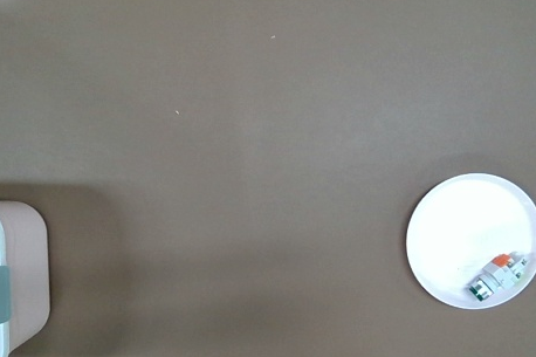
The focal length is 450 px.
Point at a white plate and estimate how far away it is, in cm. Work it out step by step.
Position in the image: (475, 217)
Edge pixels: (475, 173), (475, 308)
Size in the image = 308 - 173 = 135 px
True size ~ 18.3 cm
Depth = focal length * true size / size in the image = 450 * 18.3 / 135 = 61.0 cm
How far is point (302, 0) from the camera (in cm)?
61.0
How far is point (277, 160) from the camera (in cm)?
62.8
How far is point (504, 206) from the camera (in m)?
0.618
